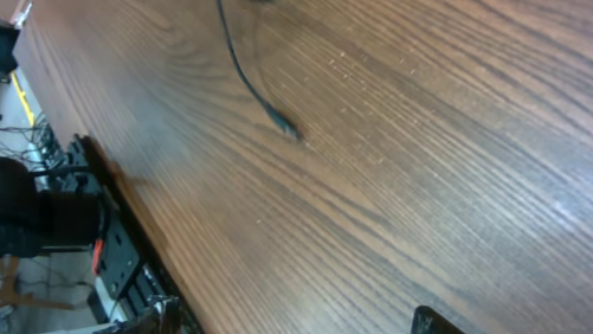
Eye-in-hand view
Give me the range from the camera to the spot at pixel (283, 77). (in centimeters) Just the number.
35.9
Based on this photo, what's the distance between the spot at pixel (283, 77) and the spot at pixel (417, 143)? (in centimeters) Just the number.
14.4
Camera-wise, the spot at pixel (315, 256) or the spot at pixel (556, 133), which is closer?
spot at pixel (556, 133)
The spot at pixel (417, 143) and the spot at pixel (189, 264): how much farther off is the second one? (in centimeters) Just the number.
11.8
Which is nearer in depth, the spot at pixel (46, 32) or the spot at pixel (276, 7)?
spot at pixel (276, 7)
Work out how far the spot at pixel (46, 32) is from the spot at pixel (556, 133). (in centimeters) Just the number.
80.5
